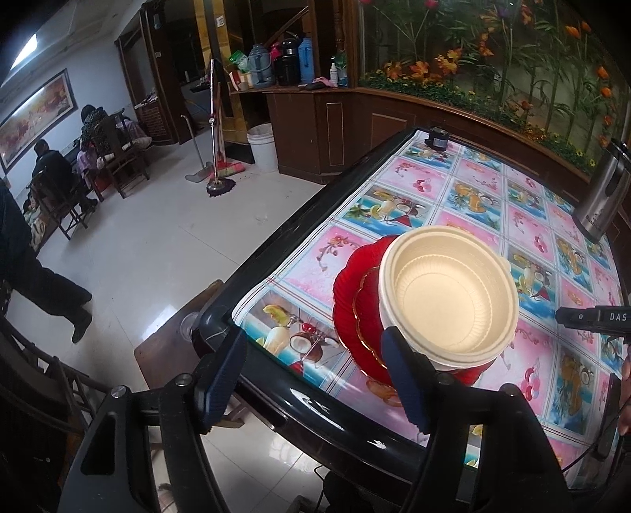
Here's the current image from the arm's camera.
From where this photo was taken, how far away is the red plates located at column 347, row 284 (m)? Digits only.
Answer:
0.27
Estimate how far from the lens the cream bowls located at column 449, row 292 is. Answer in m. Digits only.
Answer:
0.24
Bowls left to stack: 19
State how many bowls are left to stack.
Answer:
19 bowls
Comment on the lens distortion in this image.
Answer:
Strong wide-angle, fisheye-like distortion
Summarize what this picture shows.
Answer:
A gripper is held over a table with stacked cream bowls and red dishes on a patterned cloth, in a tiled room with people seated in the background.
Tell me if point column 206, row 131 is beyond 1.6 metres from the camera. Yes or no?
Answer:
Yes.
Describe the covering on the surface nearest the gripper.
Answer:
A colorful patterned tablecloth in pink and blue squares
